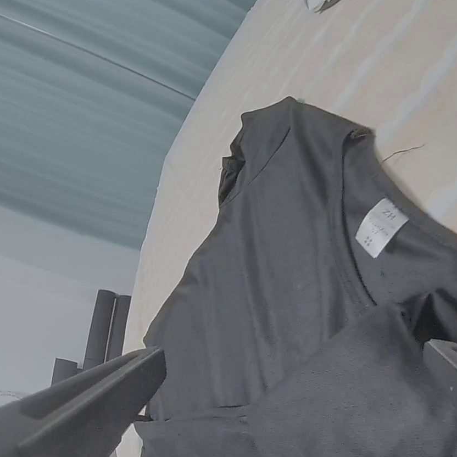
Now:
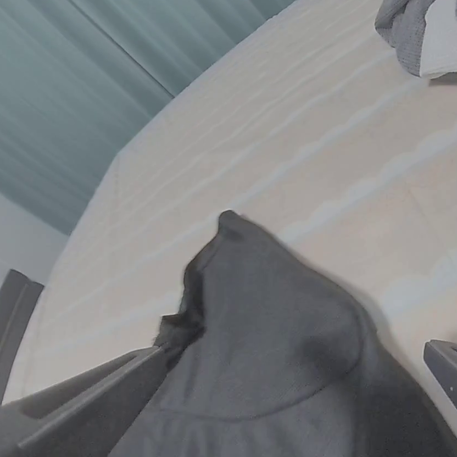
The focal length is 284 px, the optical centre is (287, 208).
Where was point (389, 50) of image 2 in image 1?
[305, 4]
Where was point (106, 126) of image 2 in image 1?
[148, 143]
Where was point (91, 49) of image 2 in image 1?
[116, 84]
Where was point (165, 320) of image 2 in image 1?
[224, 162]
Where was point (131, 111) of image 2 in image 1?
[166, 123]
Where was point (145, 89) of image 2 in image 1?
[171, 101]
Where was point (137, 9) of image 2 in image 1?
[143, 40]
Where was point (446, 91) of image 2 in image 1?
[325, 13]
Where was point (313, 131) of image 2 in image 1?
[278, 61]
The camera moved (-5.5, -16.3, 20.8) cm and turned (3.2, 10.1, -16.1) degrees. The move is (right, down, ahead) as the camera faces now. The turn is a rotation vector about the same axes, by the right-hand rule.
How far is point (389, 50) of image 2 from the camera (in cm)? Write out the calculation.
Match in image 1: (305, 4)
Lens distortion: too large to triangulate
Depth by eye ~ 27.4 cm
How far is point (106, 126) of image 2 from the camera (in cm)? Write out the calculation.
Match in image 1: (148, 143)
Lens distortion: too large to triangulate
Depth by eye ~ 149.0 cm
